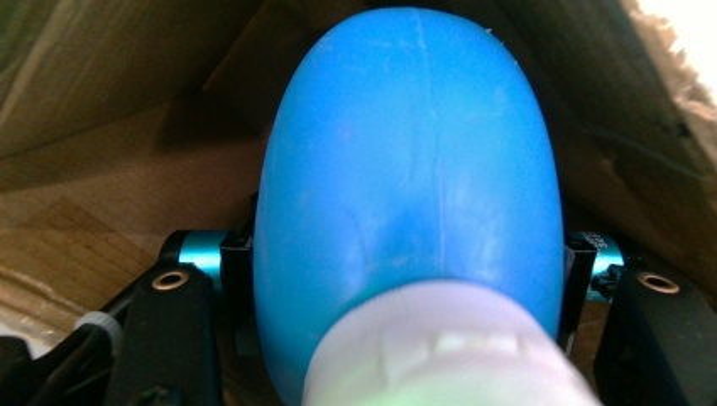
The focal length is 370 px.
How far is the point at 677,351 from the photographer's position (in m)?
0.059

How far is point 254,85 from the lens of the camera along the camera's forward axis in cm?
20.0

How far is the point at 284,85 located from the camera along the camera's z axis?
20.1cm

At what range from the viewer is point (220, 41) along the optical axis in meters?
0.163

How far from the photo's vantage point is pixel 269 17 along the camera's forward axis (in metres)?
0.188

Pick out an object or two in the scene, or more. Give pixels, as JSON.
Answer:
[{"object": "white cap", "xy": [437, 354]}]

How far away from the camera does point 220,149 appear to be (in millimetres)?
162

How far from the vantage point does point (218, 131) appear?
0.565 ft

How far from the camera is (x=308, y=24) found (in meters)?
0.190
